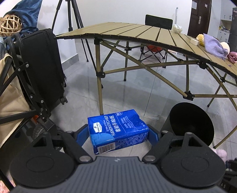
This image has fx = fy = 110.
<question>Is it the case that the folding slatted table at (133, 35) is closer to the camera than the black suitcase at (43, 65)?
[1] No
[2] Yes</question>
<answer>2</answer>
<question>Report the point-to-point distance between the black suitcase at (43, 65) and the folding slatted table at (133, 35).
[1] 499 millimetres
[2] 701 millimetres</question>
<answer>1</answer>
<question>Estimate depth: the round black bin at (191, 123).
[1] 720 millimetres
[2] 444 millimetres</question>
<answer>2</answer>
<question>Work out which of the spot at pixel (103, 56) and the spot at pixel (108, 111) is closer to the camera.
[1] the spot at pixel (103, 56)
[2] the spot at pixel (108, 111)</question>
<answer>2</answer>
<question>How far is the spot at pixel (133, 108) from where the picture was taken?
[1] 367 millimetres
[2] 179 millimetres
[3] 753 millimetres</question>
<answer>3</answer>
<question>Please identify which of the spot at pixel (30, 96) and the spot at pixel (68, 47) is nearest the camera.
[1] the spot at pixel (68, 47)
[2] the spot at pixel (30, 96)</question>
<answer>2</answer>
